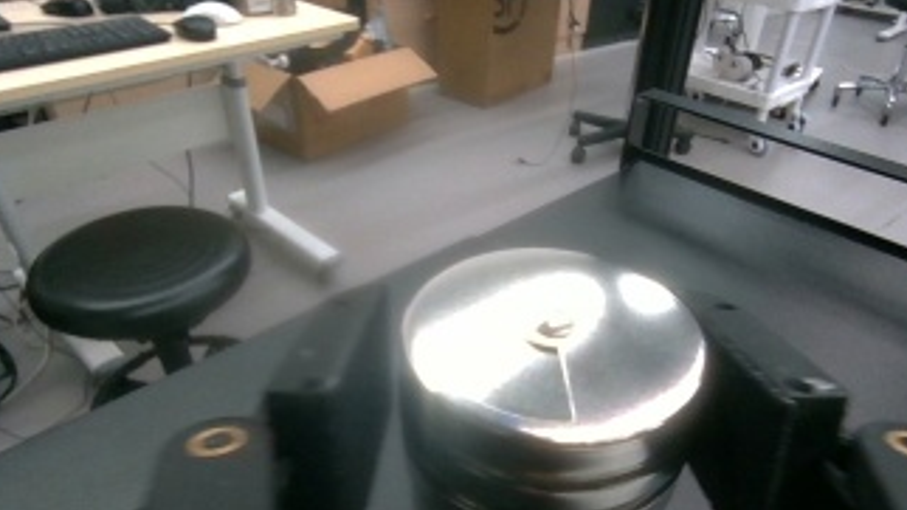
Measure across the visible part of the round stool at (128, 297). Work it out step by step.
Actual size ~ 27.9 cm
Opposite edges: (63, 331), (246, 239)
Apparent size = sqrt((246 - 63)**2 + (331 - 239)**2) = 205 px
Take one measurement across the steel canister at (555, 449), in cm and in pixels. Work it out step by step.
Actual size ~ 3.1 cm
Opposite edges: (407, 449), (683, 449)
Apparent size = 683 - 407 = 276 px
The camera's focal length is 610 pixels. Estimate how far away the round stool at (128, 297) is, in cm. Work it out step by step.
Distance = focal length * actual size / apparent size = 610 * 27.9 / 205 = 83.0 cm
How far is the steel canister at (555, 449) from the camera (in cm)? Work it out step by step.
Distance = focal length * actual size / apparent size = 610 * 3.1 / 276 = 6.9 cm
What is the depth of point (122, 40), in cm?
104.4
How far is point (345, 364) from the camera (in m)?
0.077
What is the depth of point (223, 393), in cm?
17.9
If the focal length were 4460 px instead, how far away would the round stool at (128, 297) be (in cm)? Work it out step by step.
Distance = focal length * actual size / apparent size = 4460 * 27.9 / 205 = 607.0 cm
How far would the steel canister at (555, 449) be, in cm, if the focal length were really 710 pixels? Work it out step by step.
Distance = focal length * actual size / apparent size = 710 * 3.1 / 276 = 8.0 cm
